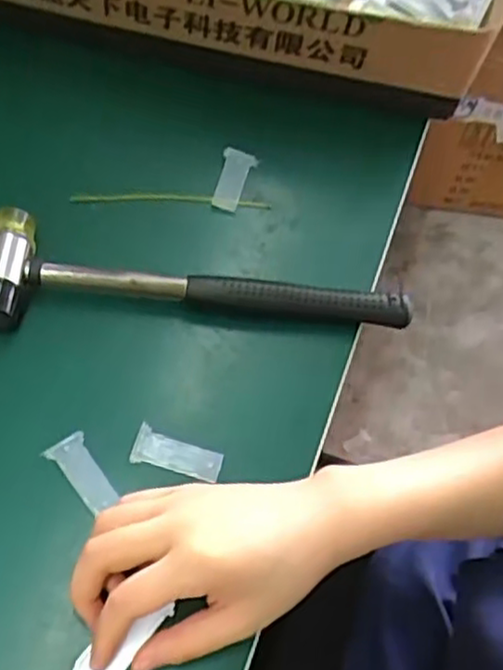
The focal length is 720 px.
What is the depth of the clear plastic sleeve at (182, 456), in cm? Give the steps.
Opposite edges: (135, 441), (219, 472)
Actual size ≈ 4.9 cm
Size in the image = sqrt((219 - 135)^2 + (472 - 441)^2) = 90 px
Distance = focal length * actual size / size in the image = 720 * 4.9 / 90 = 39.2 cm
